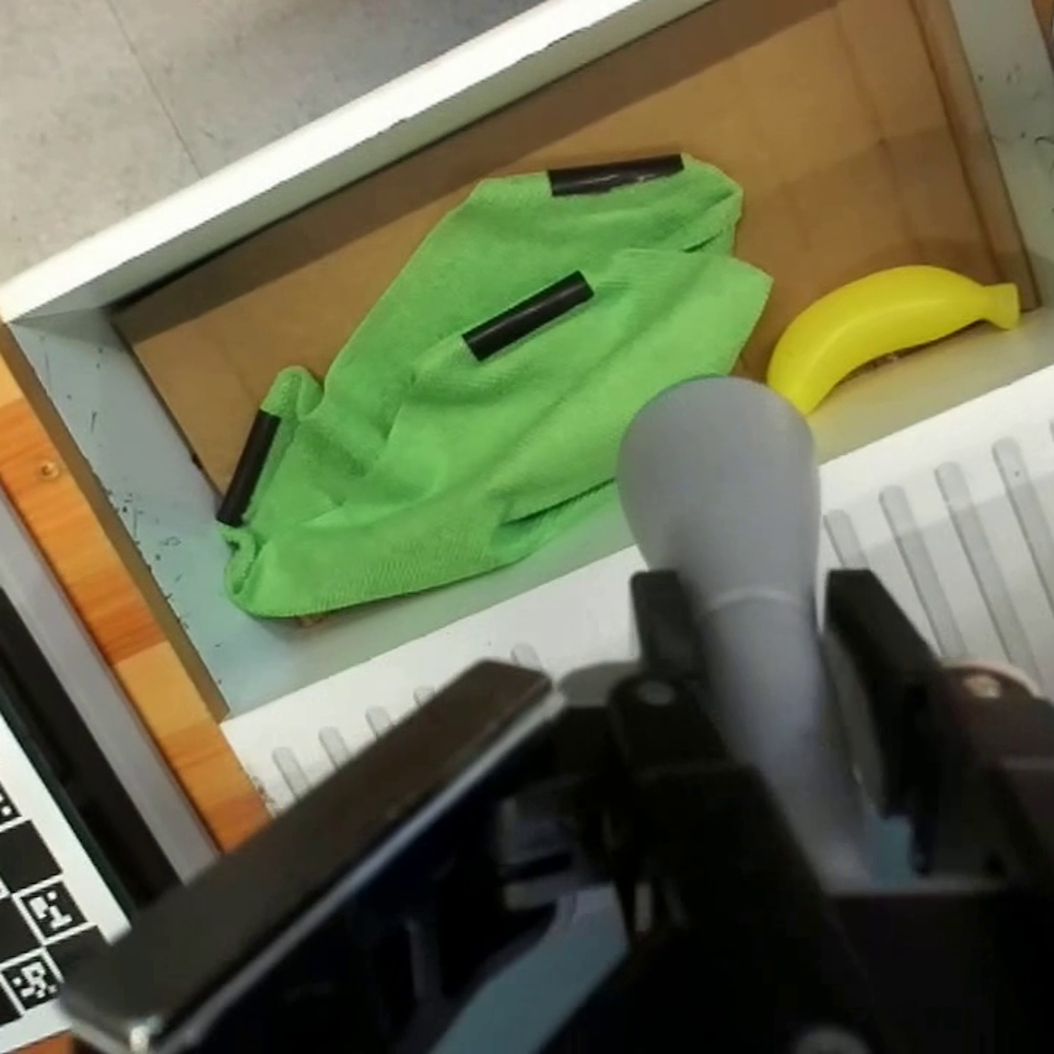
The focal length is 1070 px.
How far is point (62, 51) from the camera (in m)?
0.866
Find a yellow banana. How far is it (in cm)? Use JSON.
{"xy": [889, 312], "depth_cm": 40.4}
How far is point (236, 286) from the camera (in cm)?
42.2
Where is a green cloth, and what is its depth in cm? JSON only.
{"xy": [441, 458], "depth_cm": 42.9}
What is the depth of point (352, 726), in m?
0.390
